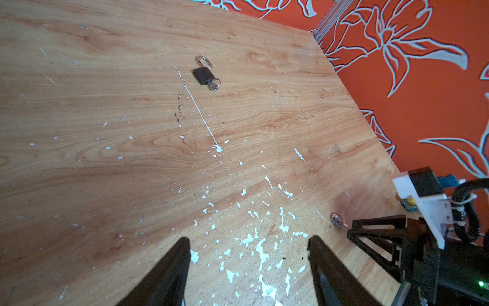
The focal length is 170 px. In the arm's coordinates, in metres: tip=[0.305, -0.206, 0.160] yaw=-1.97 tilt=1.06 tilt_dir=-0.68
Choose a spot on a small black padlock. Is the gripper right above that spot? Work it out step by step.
Small black padlock: at (204, 75)
Spot straight below the gripper: (193, 251)
Error right in the picture ≈ -0.023 m (measured in the arm's xy plane; from this camera angle, the point appears right of the landing spot)
Error up in the picture ≈ 0.264 m
Picture right, in the arm's axes = (cos(yaw), sin(yaw)) = (cos(-1.97), sin(-1.97)) = (-0.389, -0.921)
Picture up, in the arm's axes = (-sin(yaw), cos(yaw)) = (0.921, -0.389)
Move = error right * picture right + error up * picture up = -0.023 * (-0.389, -0.921) + 0.264 * (0.921, -0.389) = (0.252, -0.082) m
Target = tip + move = (0.305, -0.206) + (0.252, -0.082) = (0.557, -0.288) m
Distance to move = sqrt(0.252^2 + (-0.082)^2) = 0.265 m
Lined up (within 0.02 m)? 0.265 >= 0.02, so no
